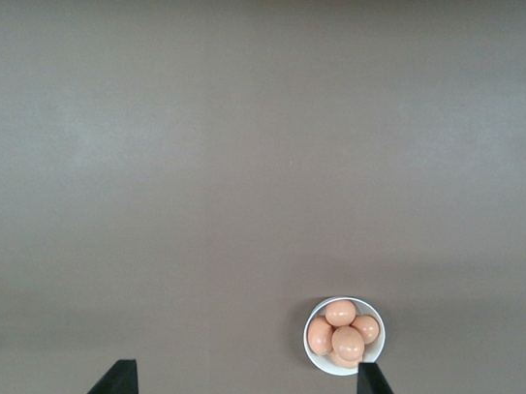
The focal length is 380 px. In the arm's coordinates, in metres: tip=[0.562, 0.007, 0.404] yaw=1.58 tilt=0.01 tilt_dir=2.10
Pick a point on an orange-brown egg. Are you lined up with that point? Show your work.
Orange-brown egg: at (364, 323)
Where the gripper would land: (262, 244)
Offset right in the picture ≈ 0.147 m
Offset up in the picture ≈ -0.113 m
Picture right, in the arm's axes = (cos(yaw), sin(yaw)) = (cos(1.58), sin(1.58)) = (-0.009, 1.000)
Picture up, in the arm's axes = (-sin(yaw), cos(yaw)) = (-1.000, -0.009)
Move = offset right × picture right + offset up × picture up = 0.147 × (-0.009, 1.000) + (-0.113) × (-1.000, -0.009) = (0.112, 0.148) m
New position = tip + move = (0.562, 0.007) + (0.112, 0.148) = (0.674, 0.155) m
Distance to move = √(0.112² + 0.148²) = 0.186 m
Lined up (within 0.02 m)? 0.186 ≥ 0.02, so no
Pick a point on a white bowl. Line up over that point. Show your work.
White bowl: at (373, 350)
Where the gripper would land: (262, 244)
Offset right in the picture ≈ 0.161 m
Offset up in the picture ≈ -0.154 m
Picture right, in the arm's axes = (cos(yaw), sin(yaw)) = (cos(1.58), sin(1.58)) = (-0.009, 1.000)
Picture up, in the arm's axes = (-sin(yaw), cos(yaw)) = (-1.000, -0.009)
Move = offset right × picture right + offset up × picture up = 0.161 × (-0.009, 1.000) + (-0.154) × (-1.000, -0.009) = (0.153, 0.162) m
New position = tip + move = (0.562, 0.007) + (0.153, 0.162) = (0.715, 0.169) m
Distance to move = √(0.153² + 0.162²) = 0.223 m
Lined up before the move (within 0.02 m)? 0.223 ≥ 0.02, so no
